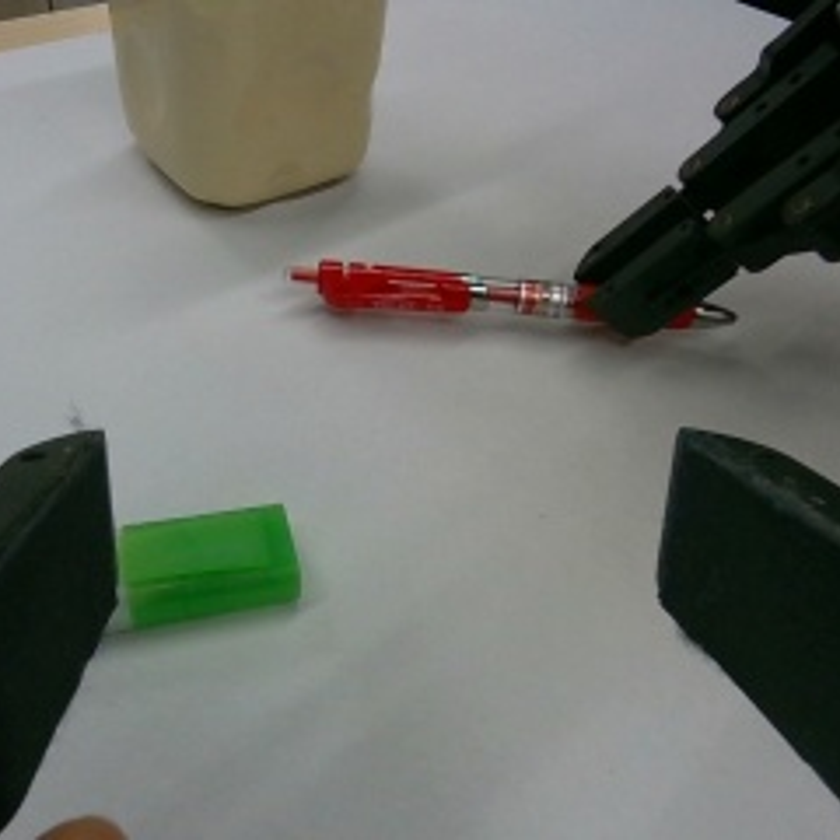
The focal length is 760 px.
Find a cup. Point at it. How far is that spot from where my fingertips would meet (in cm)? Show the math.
Where the fingertips would meet: at (393, 470), depth: about 11.4 cm
Cup: at (246, 89), depth: about 25.3 cm
Forward = object depth - fingertip depth = 25.3 - 11.4 = 13.9 cm
Right of the fingertips: about -3.7 cm
Down from the fingertips: about -11.8 cm
Distance = sqrt(forward^2 + right^2 + down^2) = sqrt(13.9^2 + (-3.7)^2 + (-11.8)^2) = 18.6 cm
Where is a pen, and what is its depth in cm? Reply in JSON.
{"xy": [411, 285], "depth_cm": 25.5}
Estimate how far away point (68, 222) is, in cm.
28.7
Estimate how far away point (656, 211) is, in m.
0.237
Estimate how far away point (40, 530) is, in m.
0.076
